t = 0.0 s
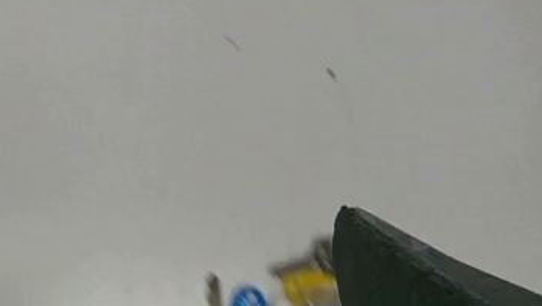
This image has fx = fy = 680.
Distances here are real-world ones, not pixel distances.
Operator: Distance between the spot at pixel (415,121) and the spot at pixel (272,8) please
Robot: 4.9 inches
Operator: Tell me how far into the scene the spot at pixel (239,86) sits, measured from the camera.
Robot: 17.0 inches
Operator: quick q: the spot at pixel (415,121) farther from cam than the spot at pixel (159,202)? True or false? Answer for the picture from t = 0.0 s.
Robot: true
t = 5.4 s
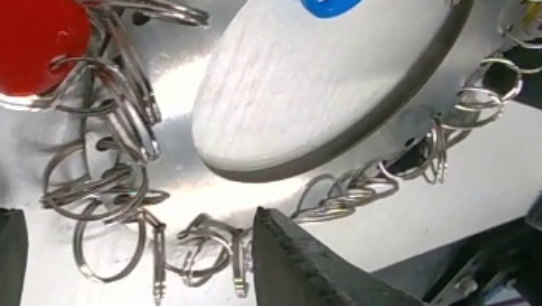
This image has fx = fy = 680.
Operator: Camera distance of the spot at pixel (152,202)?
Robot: 7.0 inches
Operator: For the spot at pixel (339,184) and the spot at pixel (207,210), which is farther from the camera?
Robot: the spot at pixel (339,184)
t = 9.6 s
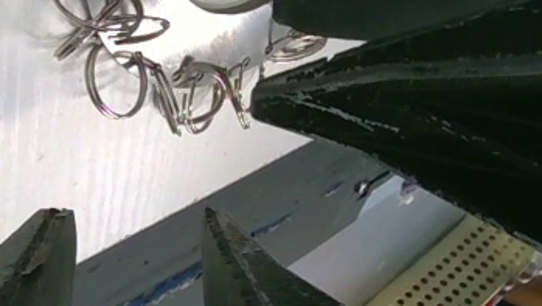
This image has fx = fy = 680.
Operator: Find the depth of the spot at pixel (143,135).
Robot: 9.0 inches
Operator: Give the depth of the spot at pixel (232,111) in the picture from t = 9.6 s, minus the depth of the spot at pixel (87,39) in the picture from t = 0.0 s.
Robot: -5.0 inches
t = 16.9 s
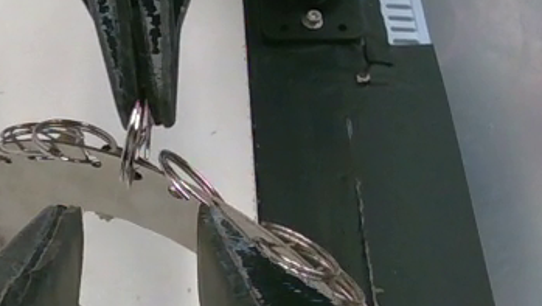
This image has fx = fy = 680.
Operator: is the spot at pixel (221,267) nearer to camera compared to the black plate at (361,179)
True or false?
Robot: true
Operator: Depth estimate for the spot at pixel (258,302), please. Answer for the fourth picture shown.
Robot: 3.6 inches
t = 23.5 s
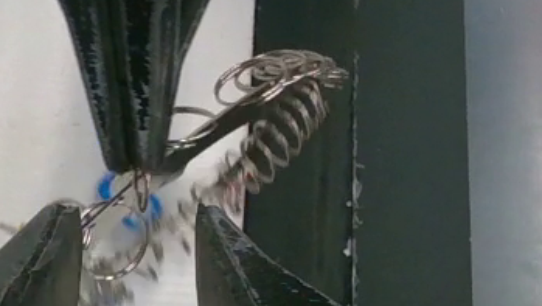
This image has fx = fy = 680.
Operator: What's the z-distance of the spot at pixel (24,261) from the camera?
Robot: 3.9 inches
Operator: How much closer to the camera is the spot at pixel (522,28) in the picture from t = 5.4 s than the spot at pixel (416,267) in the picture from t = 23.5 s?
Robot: 6.1 inches
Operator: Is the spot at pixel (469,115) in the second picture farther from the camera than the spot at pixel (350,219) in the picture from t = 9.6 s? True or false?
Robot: false
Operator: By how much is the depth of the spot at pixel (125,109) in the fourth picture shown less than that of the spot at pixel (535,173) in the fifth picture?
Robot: 10.9 inches
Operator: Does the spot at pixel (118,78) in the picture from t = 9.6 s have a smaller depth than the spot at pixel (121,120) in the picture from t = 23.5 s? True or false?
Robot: false
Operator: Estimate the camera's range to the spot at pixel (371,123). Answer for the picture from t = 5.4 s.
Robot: 8.8 inches
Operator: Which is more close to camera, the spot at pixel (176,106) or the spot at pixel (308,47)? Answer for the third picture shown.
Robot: the spot at pixel (176,106)
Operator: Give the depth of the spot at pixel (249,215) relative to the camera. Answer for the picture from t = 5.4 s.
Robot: 8.6 inches
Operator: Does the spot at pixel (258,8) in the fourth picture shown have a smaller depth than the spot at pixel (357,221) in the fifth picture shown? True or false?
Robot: false
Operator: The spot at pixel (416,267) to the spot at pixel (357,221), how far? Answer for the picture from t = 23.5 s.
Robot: 1.6 inches
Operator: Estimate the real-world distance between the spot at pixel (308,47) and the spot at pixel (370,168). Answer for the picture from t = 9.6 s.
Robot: 8.1 inches
